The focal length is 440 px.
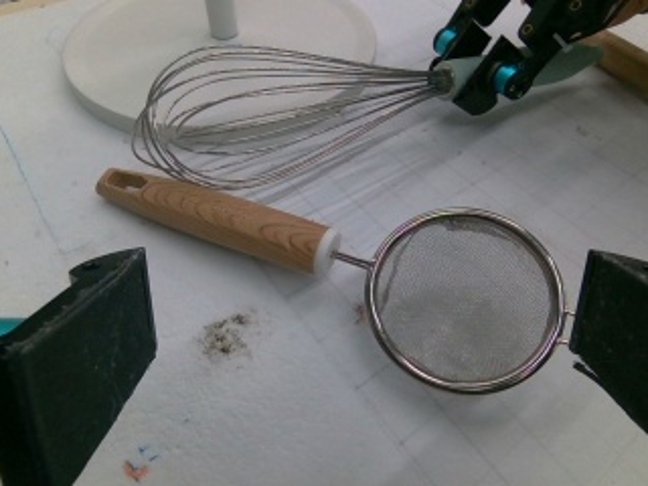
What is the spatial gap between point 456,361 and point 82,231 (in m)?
0.174

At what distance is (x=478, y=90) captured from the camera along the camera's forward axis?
240 mm

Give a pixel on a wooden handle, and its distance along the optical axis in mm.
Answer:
(638,65), 281 mm

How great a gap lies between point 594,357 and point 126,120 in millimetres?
243

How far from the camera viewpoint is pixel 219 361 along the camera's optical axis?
0.548 feet

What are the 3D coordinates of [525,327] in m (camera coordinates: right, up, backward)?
(0.075, -0.031, -0.165)

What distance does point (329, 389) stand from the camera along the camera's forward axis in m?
0.162

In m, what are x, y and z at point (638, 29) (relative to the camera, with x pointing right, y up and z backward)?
(0.249, 0.169, -0.348)

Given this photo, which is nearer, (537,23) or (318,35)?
(537,23)

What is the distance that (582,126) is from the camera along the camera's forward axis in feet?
0.876

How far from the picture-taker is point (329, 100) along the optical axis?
258 millimetres

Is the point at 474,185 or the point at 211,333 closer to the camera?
the point at 211,333

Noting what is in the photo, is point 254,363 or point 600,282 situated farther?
point 254,363

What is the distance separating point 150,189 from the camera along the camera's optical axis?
0.657ft

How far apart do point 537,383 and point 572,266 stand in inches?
2.51

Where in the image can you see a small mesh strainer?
(466, 298)

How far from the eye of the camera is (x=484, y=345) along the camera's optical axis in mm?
164

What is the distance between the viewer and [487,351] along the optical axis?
6.40 inches

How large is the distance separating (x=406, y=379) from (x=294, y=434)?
4.6cm
